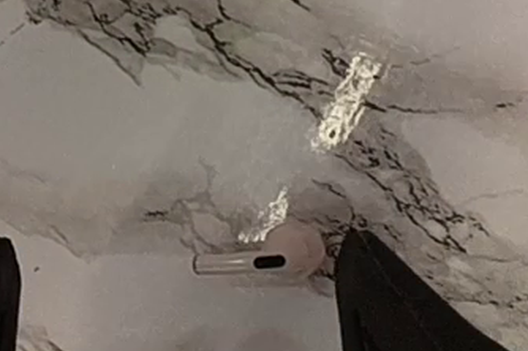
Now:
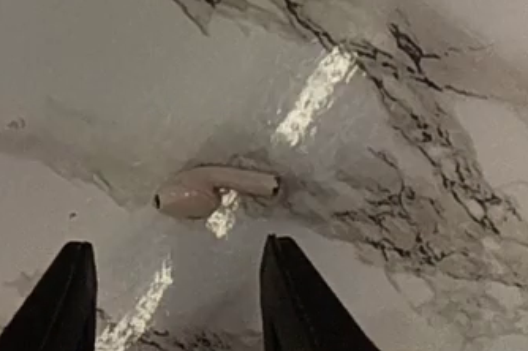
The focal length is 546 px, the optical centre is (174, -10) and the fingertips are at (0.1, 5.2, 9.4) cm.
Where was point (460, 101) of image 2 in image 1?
[407, 120]
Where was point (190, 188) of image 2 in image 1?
[140, 236]
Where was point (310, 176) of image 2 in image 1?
[255, 213]
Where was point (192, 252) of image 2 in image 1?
[152, 298]
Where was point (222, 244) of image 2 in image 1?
[179, 289]
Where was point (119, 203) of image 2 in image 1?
[76, 254]
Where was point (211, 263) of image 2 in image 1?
[170, 308]
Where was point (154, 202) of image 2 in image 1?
[108, 251]
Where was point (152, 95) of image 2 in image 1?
[95, 148]
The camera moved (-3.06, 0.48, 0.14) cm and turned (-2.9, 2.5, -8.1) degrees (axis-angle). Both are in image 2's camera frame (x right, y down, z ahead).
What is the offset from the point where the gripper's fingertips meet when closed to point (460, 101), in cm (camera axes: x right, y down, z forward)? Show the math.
Match in image 1: (407, 120)
Lens distortion: too large to triangulate
Depth ≈ 14.4 cm
Right of the camera ≈ 8.5 cm
Down from the camera ≈ 3.3 cm
Offset = (right, down, depth) - fingertips = (8.5, 3.3, 14.4) - (0.1, 5.2, 9.4) = (8.4, -1.9, 5.0) cm
Between the fingers? no
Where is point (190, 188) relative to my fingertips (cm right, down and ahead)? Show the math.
Match in image 1: (140, 236)
Lens distortion: noticeable, but triangulation still works here
Corrected for the turn = (140, 236) rotated by (2.9, -2.5, 8.1) degrees = (85, 196)
Parallax in x = 85 - 190 = -105 px
Pixels from centre = 85 - 174 = -89 px
Depth = (focal length × move right - pixels from centre × move ahead) / parallax = (546 × (-3.06) - (-89) × 0.14) / (-105) = (-1670.76 - (-12.46)) / (-105) = -1658.3 / (-105) = 15.8 cm
Right of the camera ≈ 0.5 cm
Down from the camera ≈ 6.0 cm
Offset = (right, down, depth) - fingertips = (0.5, 6.0, 15.8) - (0.1, 5.2, 9.4) = (0.4, 0.8, 6.4) cm
Between the fingers? no
